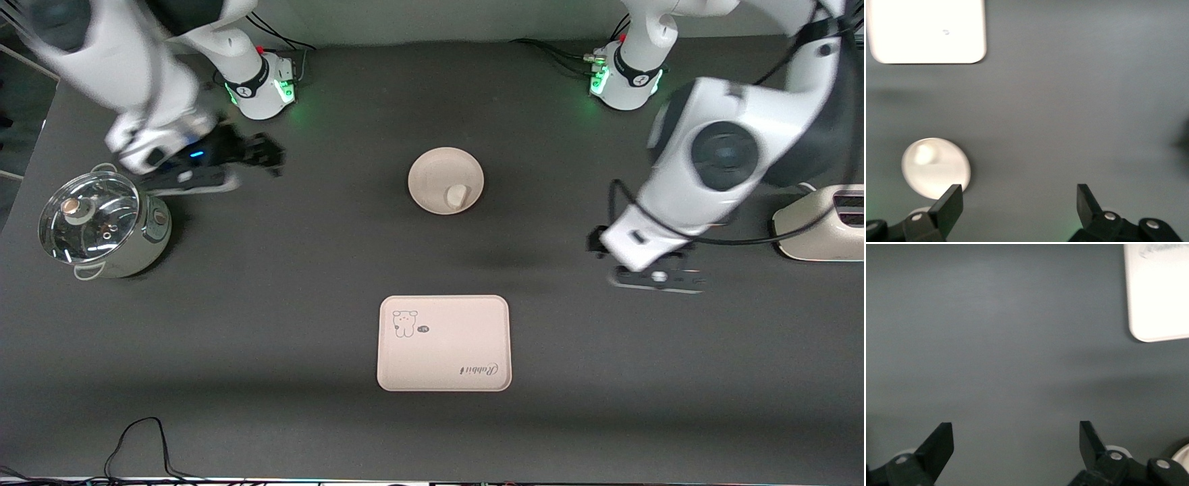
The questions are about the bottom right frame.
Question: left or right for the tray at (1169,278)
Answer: right

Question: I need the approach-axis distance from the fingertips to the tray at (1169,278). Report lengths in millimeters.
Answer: 253

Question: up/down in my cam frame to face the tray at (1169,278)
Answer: up

